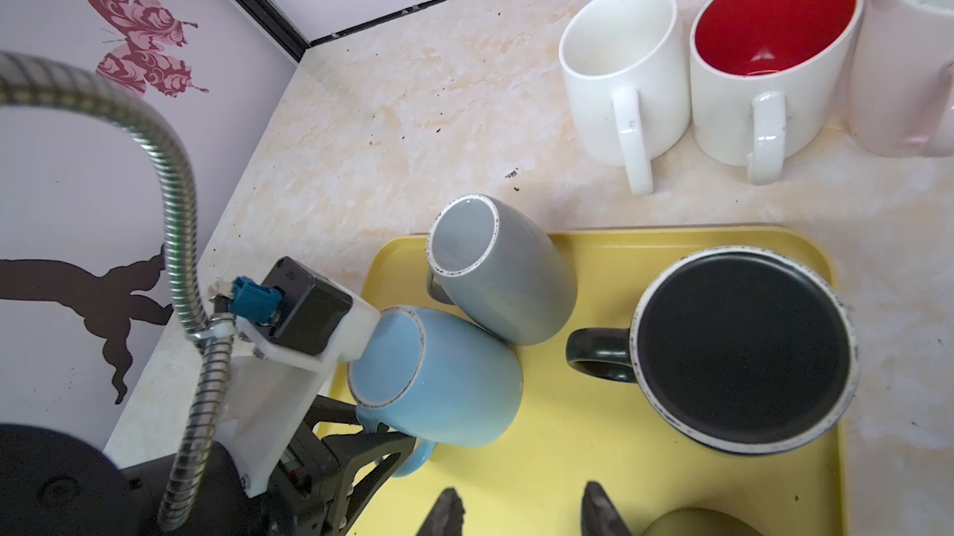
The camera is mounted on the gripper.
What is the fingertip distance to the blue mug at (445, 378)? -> Roughly 5.2 inches
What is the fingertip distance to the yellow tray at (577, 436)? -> Roughly 6.8 inches
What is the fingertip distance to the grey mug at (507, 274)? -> Roughly 5.7 inches
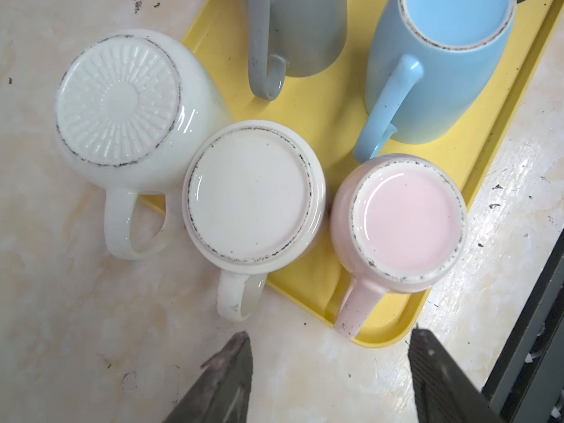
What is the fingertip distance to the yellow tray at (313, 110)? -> Roughly 7.5 inches
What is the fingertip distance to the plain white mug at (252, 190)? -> Roughly 3.7 inches
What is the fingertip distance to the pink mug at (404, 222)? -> Roughly 2.4 inches
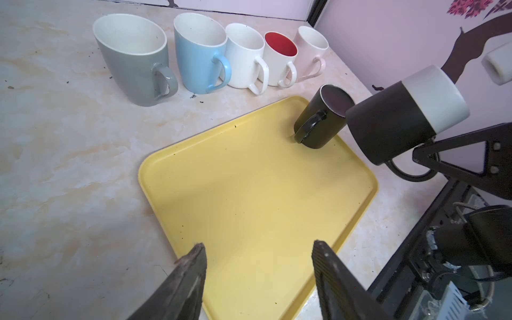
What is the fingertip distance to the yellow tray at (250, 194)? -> Roughly 7.6 inches
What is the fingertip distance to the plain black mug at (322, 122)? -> Roughly 10.4 inches
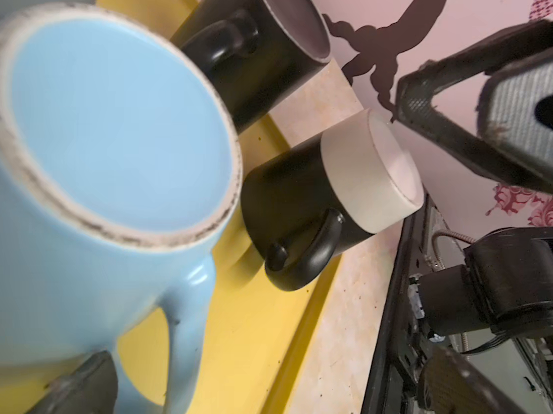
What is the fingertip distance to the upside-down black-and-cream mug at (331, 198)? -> Roughly 4.7 inches
